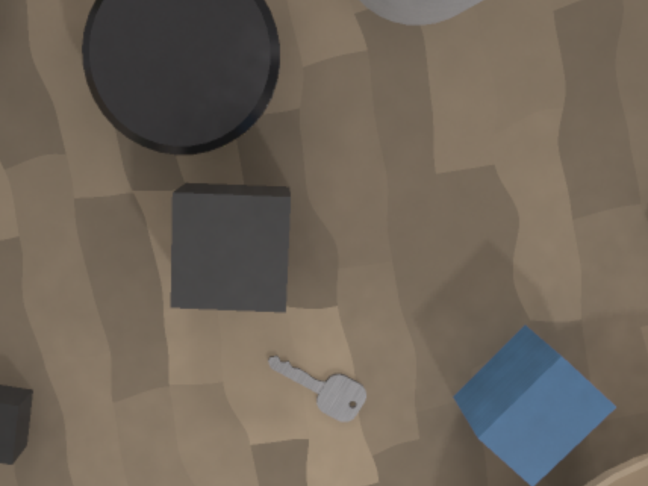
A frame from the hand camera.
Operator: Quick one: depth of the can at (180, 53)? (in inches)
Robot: 13.5 inches
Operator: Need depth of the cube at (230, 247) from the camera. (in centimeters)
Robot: 34.3 centimeters
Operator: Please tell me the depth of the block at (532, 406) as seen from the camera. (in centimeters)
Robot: 35.8 centimeters
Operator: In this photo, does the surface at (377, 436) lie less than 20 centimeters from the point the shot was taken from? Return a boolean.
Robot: False
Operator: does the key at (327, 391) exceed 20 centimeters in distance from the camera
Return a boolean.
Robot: True
